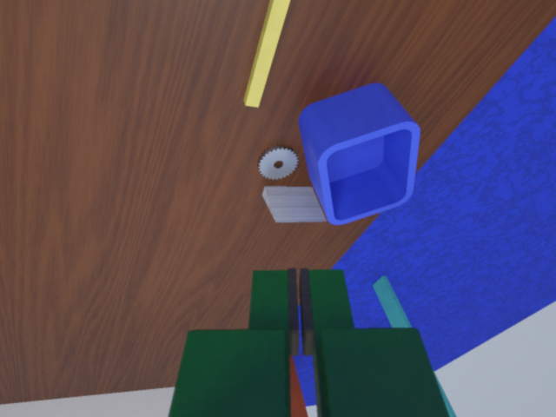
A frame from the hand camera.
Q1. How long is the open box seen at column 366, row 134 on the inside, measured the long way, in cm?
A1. 10.9

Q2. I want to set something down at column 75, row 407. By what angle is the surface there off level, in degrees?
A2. 90

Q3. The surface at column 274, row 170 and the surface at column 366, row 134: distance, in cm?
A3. 12.6

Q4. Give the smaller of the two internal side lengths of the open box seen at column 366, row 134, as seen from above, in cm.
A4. 8.5

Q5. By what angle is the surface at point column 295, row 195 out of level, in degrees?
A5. 90

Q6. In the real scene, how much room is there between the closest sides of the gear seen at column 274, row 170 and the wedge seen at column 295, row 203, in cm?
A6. 1.8

